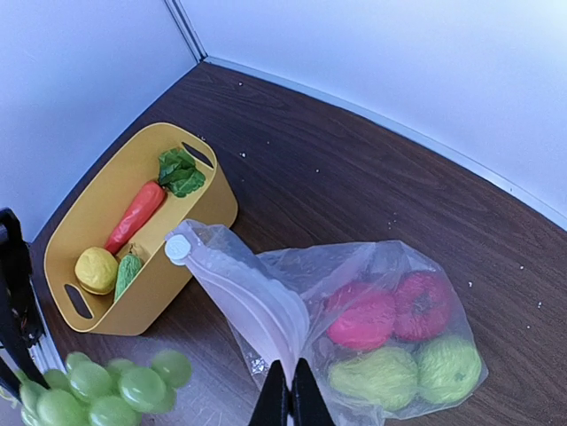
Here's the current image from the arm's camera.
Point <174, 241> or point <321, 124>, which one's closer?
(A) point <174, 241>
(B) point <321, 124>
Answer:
(A) point <174, 241>
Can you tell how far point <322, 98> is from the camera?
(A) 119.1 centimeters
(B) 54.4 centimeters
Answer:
(B) 54.4 centimeters
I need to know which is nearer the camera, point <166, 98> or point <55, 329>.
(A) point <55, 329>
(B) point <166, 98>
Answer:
(A) point <55, 329>
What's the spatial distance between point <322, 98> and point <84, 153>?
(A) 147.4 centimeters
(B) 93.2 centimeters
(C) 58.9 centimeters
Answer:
(C) 58.9 centimeters
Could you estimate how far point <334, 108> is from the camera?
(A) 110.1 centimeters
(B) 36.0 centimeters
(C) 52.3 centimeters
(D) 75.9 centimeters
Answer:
(C) 52.3 centimeters
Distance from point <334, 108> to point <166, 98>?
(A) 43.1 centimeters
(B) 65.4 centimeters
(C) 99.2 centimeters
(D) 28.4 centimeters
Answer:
(A) 43.1 centimeters
